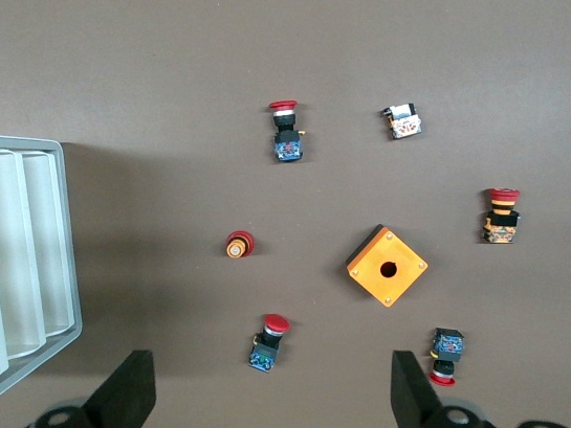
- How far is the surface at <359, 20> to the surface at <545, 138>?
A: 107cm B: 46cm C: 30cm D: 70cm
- C
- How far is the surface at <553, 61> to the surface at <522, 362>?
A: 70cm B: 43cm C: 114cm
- B
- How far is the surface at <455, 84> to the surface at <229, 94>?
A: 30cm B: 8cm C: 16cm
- A
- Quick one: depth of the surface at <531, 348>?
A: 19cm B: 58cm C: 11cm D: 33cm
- B
